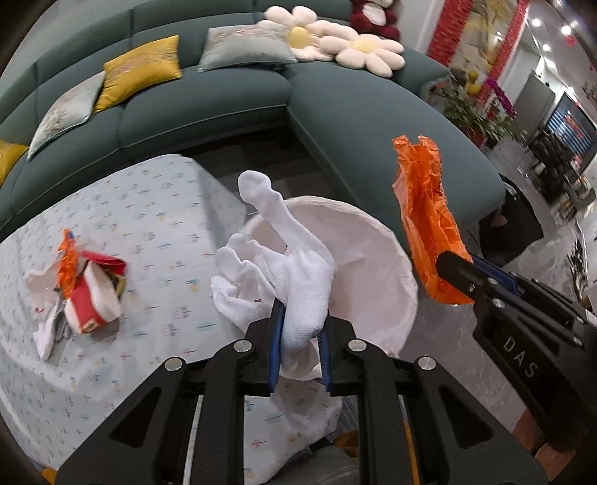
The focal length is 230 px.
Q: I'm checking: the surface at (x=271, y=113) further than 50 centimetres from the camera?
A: yes
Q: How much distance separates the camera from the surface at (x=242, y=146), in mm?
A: 1094 millimetres
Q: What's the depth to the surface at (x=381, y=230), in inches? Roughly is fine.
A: 13 inches
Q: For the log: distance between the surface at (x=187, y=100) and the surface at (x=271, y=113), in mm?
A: 342 millimetres
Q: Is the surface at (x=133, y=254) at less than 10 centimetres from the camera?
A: no
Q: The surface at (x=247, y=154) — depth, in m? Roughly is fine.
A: 1.07 metres
